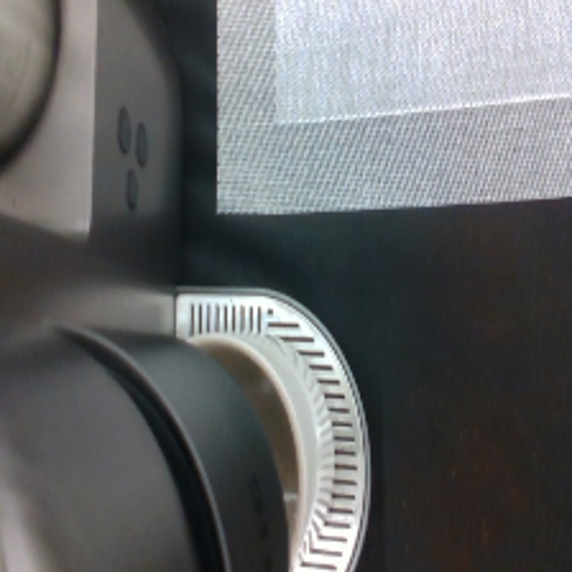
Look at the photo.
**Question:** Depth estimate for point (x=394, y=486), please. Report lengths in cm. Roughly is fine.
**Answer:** 40 cm

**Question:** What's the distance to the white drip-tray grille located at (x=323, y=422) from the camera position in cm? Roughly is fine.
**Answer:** 38 cm

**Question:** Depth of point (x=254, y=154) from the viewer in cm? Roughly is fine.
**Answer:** 43 cm

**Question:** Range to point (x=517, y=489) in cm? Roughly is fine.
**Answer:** 39 cm

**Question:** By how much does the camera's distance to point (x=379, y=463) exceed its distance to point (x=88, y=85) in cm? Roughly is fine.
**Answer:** 10 cm

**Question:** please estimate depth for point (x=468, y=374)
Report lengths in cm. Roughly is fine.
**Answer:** 40 cm

